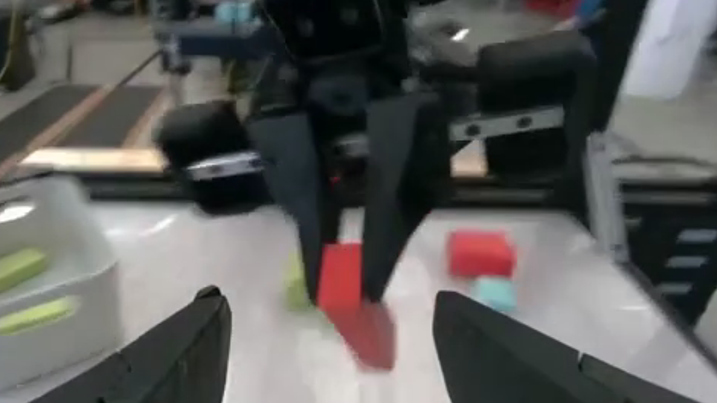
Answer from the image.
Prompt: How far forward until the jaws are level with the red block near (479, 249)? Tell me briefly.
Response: 14.1 inches in the pointing direction.

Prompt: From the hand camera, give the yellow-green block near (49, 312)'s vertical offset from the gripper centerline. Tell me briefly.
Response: Should be 5.0 inches down.

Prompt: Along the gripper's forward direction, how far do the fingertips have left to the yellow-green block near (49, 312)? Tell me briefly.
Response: 8.7 inches forward.

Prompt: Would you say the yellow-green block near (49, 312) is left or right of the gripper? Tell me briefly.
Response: Left, as far as I can tell.

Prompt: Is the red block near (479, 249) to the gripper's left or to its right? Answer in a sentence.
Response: I'm going with right.

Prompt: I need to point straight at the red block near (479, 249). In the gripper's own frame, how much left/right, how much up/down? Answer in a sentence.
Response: It's 7.0 inches right and 5.3 inches down in the gripper's frame.

